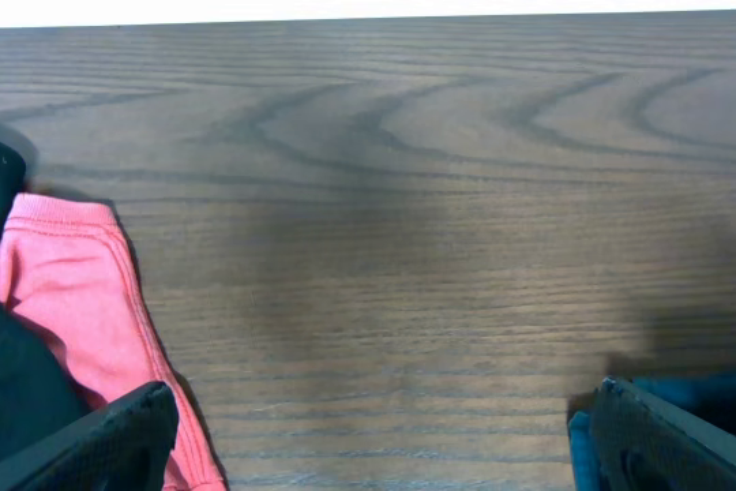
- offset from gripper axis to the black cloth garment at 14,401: left by 18.5 cm and down by 9.4 cm
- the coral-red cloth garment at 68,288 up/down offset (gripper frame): down by 5.8 cm
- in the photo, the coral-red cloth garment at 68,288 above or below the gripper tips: above
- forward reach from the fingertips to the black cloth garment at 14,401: 9.1 cm
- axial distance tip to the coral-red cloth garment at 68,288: 14.1 cm
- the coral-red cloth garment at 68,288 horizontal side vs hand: left
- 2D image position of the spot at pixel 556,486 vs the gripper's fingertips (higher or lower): lower
